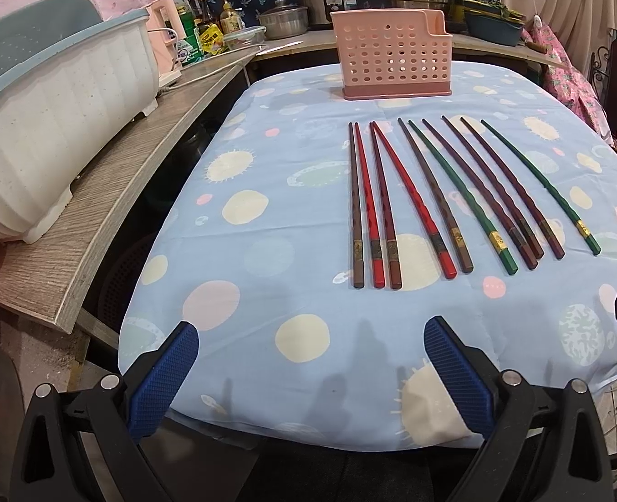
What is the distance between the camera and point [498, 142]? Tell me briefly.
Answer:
Looks like 10.7 inches.
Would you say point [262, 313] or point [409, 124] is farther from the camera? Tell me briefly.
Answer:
The more distant is point [409, 124].
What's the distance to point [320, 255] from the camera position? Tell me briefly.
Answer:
Maybe 8.7 inches.
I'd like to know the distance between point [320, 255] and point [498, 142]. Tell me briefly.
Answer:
Roughly 10.7 inches in a straight line.
